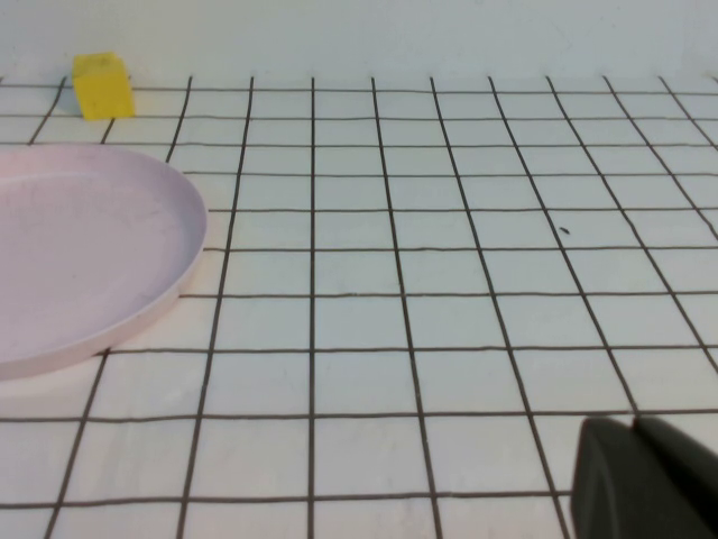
So which is further, the spot at [707, 392] or the spot at [109, 119]?
The spot at [109, 119]
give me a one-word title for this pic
Grid
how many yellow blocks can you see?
Just one
Depth of the spot at [615, 74] from the viewer?
626 mm
Next: the spot at [419, 273] or the spot at [304, 53], which is closer to the camera?
The spot at [419, 273]
Between the spot at [688, 46] and the plate @ [79, 264], which is at greater depth?
The spot at [688, 46]
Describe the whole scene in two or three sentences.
A white surface marked with a grid of dark lines fills most of the view, with a pale pink round plate partly cut off at the left edge. A small yellow block sits near the back left, and a dark, blurry gripper part shows in the bottom right corner.
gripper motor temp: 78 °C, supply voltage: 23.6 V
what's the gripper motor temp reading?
78 °C
